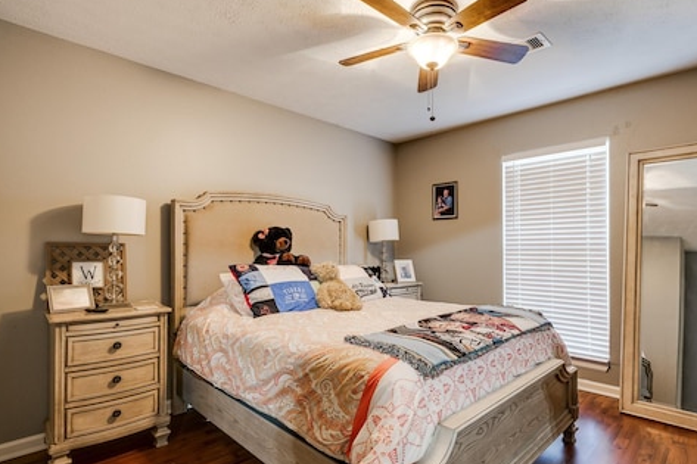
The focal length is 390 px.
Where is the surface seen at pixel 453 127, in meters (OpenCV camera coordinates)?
(1.16, -1.14, 4.21)

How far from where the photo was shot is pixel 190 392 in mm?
2692

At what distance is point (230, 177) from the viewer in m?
3.37

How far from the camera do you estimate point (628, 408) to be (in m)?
2.74

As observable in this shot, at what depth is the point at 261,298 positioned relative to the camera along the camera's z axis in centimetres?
259

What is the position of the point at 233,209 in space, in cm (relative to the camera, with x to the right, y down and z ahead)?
(-94, -18, 327)

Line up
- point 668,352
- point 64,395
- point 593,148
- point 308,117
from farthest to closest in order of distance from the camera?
point 308,117, point 593,148, point 668,352, point 64,395

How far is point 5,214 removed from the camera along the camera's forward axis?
2387 mm

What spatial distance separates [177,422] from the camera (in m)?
2.81

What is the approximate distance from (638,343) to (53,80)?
4449 millimetres

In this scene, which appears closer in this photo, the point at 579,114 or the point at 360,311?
the point at 360,311

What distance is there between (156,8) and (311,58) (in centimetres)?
96

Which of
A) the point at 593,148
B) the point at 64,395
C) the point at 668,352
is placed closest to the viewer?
the point at 64,395

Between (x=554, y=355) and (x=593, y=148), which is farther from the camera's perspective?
(x=593, y=148)

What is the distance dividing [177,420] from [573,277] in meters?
3.45

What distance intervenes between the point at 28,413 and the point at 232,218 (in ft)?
5.78

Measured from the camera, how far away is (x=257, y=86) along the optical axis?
3.25m

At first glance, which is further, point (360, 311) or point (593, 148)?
point (593, 148)

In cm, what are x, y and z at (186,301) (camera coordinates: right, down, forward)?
(-121, 53, 296)

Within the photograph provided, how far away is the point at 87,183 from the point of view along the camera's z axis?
266 centimetres

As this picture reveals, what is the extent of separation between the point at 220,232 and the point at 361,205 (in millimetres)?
1766

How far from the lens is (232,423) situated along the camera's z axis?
2.20 m

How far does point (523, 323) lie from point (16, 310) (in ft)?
9.88
